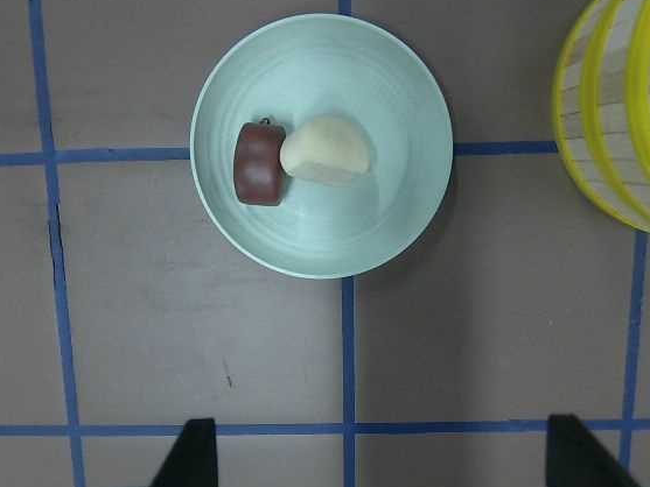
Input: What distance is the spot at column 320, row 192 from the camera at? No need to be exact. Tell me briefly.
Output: About 44 centimetres.
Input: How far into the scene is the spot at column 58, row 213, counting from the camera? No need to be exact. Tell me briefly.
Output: About 45 centimetres.
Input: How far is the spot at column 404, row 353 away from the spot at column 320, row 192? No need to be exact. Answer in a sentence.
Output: They're about 15 centimetres apart.
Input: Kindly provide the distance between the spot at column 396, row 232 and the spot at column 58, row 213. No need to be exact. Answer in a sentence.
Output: It's about 28 centimetres.
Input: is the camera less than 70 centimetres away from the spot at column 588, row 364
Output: yes
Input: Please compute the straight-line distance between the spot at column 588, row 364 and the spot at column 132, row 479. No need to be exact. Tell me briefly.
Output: Straight line: 41 centimetres.
